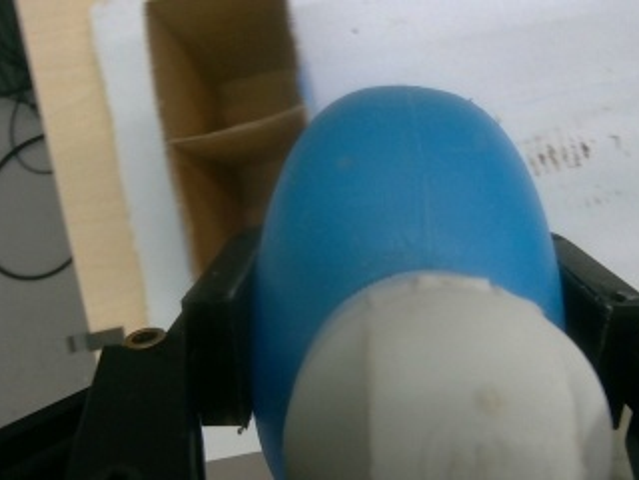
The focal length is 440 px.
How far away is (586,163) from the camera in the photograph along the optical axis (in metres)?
0.425

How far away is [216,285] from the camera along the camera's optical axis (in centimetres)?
8.1

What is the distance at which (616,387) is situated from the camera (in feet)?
0.243

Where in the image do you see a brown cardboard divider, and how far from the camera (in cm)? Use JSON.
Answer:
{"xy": [232, 137], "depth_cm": 31.0}

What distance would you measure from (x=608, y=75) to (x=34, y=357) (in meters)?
1.442

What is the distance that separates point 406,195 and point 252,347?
0.132 feet

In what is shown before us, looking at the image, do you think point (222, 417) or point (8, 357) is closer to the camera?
point (222, 417)

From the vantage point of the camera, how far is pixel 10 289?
1.250 meters

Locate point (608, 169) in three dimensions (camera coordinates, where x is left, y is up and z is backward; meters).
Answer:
(-0.297, 0.073, -0.423)

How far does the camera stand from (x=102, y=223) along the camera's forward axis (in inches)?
19.85

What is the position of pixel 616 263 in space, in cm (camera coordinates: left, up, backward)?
(-30.5, -2.4, -42.2)

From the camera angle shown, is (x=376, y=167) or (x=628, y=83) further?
(x=628, y=83)

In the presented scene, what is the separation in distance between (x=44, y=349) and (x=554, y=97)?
4.458 ft

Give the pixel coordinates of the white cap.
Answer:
(448, 385)

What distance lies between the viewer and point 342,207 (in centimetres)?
7.6

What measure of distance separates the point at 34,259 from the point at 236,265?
1.380m

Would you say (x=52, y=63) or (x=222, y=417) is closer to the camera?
(x=222, y=417)

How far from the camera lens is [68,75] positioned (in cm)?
50.5

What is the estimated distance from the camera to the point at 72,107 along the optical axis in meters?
0.506
